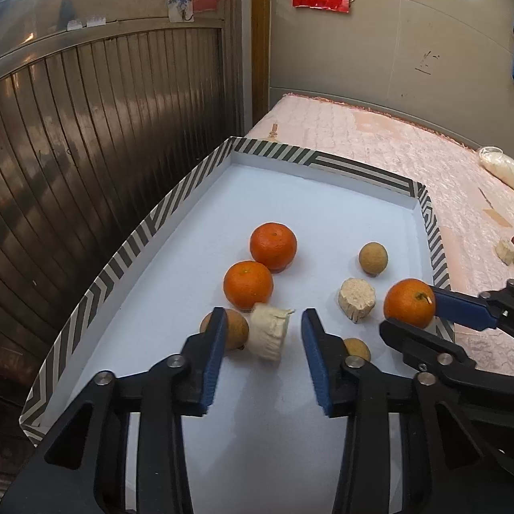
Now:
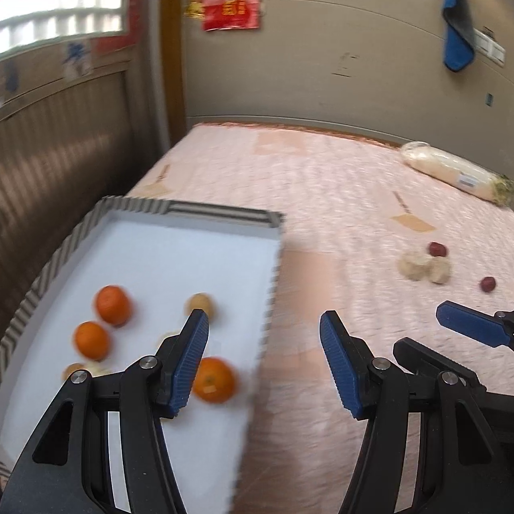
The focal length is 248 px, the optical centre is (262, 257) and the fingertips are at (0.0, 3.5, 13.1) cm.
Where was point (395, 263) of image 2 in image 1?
[492, 247]
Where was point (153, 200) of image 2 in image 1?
[296, 147]
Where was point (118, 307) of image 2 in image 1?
[287, 248]
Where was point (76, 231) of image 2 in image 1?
[203, 165]
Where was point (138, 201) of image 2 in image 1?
[276, 147]
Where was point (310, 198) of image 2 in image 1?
[422, 179]
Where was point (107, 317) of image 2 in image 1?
[268, 259]
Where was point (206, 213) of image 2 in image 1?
[352, 170]
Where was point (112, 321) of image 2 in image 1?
[273, 264]
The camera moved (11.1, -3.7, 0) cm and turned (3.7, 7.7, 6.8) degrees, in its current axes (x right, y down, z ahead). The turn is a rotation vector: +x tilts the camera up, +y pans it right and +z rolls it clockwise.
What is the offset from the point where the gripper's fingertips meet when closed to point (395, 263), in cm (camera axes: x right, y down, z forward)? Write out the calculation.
Match in image 1: (492, 247)
Lens distortion: too large to triangulate
Estimated depth ~ 25.2 cm
Right of the camera ~ 15.1 cm
Down from the camera ~ 0.6 cm
Offset = (right, down, depth) - fingertips = (15.1, 0.6, 25.2) - (0.0, 3.5, 13.1) = (15.1, -2.9, 12.1) cm
Between the fingers? no
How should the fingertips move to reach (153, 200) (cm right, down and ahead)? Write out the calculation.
Match in image 1: (296, 147)
Lens distortion: too large to triangulate
Estimated depth ~ 25.2 cm
Right of the camera ~ -12.2 cm
Down from the camera ~ -6.4 cm
Offset = (right, down, depth) - fingertips = (-12.2, -6.4, 25.2) - (0.0, 3.5, 13.1) = (-12.2, -9.9, 12.1) cm
Between the fingers? no
